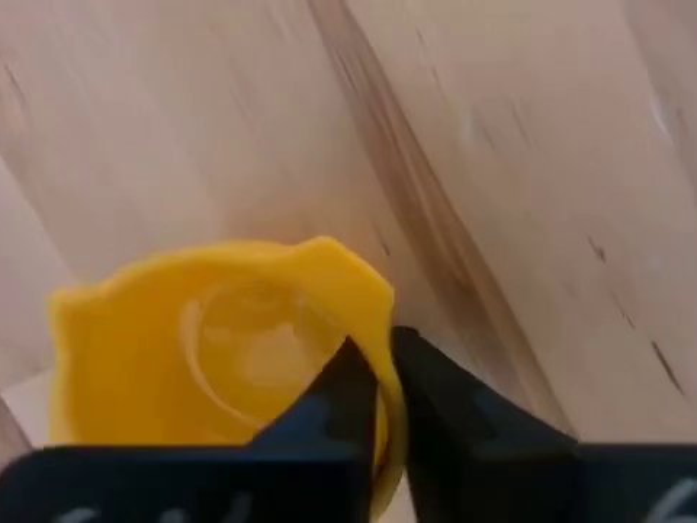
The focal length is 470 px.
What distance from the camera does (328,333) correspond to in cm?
11.6

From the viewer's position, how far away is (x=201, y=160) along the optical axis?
0.112 m

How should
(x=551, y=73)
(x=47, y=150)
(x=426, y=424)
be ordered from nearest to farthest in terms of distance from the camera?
(x=426, y=424) < (x=551, y=73) < (x=47, y=150)

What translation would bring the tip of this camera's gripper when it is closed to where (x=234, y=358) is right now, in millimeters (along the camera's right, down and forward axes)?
(-38, 6, 13)

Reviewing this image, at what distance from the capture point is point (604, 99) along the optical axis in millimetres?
97

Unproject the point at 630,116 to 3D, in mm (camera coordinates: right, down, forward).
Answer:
(58, -30, 97)

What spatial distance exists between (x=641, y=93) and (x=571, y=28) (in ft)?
0.063

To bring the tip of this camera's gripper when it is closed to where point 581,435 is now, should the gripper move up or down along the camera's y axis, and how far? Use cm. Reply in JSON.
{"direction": "down", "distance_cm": 2.3}

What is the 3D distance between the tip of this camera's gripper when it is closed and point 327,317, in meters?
0.015

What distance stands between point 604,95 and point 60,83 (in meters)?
0.124

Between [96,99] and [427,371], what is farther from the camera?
[96,99]

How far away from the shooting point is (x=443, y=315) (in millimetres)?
113

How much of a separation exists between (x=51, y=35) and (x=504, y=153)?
109mm

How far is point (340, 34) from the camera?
101 millimetres

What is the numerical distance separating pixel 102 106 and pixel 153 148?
0.052 ft

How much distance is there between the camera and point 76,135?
0.115 metres

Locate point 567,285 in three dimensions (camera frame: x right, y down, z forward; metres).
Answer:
(0.049, 0.005, 0.107)

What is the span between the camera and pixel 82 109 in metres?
0.113

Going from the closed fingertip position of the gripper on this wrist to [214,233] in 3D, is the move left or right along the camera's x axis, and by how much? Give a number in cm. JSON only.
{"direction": "left", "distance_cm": 4.2}

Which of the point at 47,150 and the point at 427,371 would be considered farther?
the point at 47,150

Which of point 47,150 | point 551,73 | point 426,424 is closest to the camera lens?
point 426,424

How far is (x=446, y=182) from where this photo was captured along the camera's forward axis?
0.105m

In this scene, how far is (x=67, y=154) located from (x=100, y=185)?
0.011 m

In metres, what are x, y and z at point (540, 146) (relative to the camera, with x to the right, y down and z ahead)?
(0.041, -0.024, 0.100)

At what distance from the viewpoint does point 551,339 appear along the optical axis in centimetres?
11.0

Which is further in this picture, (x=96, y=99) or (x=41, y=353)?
(x=41, y=353)

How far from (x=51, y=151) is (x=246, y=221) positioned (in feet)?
0.175
